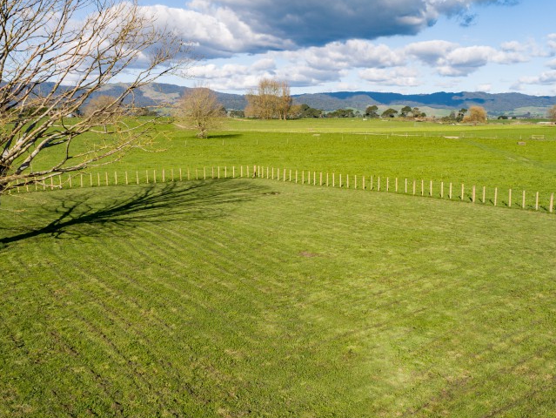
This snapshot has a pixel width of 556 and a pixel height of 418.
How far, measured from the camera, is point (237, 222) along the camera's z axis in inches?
952

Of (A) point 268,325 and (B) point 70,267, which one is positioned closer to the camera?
(A) point 268,325

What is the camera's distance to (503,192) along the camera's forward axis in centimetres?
3690

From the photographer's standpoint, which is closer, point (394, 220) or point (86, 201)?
point (394, 220)

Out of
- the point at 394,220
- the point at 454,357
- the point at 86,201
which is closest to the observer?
the point at 454,357

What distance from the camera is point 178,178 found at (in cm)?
4480

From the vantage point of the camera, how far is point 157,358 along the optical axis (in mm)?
10497

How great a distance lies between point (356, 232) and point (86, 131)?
12.6m

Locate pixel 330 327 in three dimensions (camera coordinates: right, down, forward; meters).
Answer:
(1.33, 3.02, 12.10)

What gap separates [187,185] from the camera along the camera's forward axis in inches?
1539

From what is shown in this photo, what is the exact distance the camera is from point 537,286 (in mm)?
14836

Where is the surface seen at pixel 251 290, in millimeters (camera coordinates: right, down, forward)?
(-835, 2512, 14654)

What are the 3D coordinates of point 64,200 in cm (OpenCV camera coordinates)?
(-1388, -55, 3056)

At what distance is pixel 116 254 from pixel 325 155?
179ft

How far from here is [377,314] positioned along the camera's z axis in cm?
1282

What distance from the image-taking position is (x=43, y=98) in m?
17.1

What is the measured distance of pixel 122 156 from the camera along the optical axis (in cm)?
2030

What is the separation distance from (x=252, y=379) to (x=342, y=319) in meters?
3.65

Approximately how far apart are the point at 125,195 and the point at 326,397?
2737cm

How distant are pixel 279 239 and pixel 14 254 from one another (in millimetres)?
10587

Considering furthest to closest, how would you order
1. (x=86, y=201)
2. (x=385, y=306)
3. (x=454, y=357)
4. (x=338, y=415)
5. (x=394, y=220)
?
(x=86, y=201)
(x=394, y=220)
(x=385, y=306)
(x=454, y=357)
(x=338, y=415)

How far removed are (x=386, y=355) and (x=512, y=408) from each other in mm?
2696

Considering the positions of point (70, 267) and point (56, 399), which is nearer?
point (56, 399)
